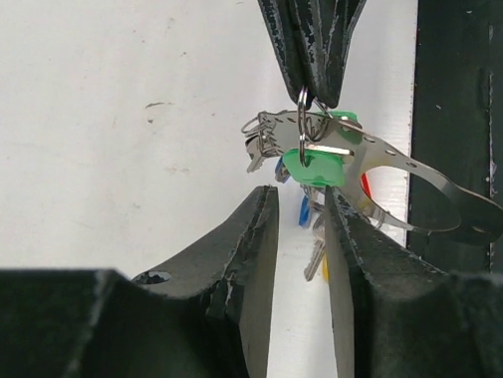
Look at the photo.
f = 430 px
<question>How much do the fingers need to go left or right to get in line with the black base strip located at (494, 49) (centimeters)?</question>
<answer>right 16.3 cm</answer>
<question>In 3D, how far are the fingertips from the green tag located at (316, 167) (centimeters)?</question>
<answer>~1.2 cm</answer>
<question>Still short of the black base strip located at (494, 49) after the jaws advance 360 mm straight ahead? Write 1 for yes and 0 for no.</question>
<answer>0</answer>
